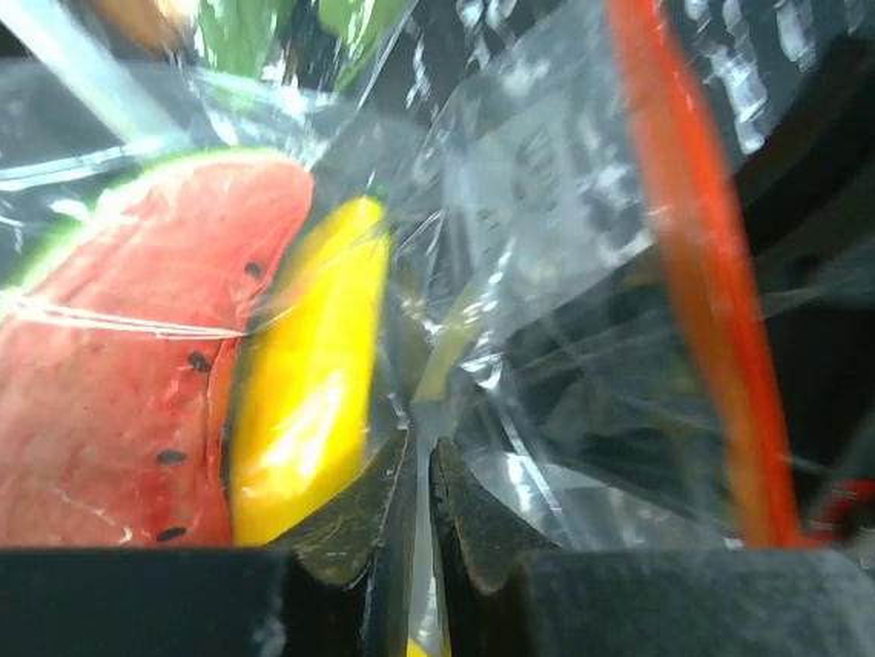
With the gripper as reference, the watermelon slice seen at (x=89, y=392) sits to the left.
